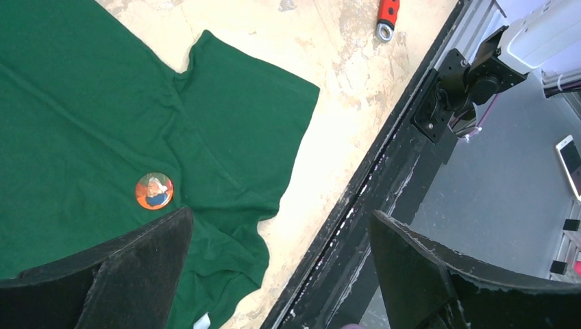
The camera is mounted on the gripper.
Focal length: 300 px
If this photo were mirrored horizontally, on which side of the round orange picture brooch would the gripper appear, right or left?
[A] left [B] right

A

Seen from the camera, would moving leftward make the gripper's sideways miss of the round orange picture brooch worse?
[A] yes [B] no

B

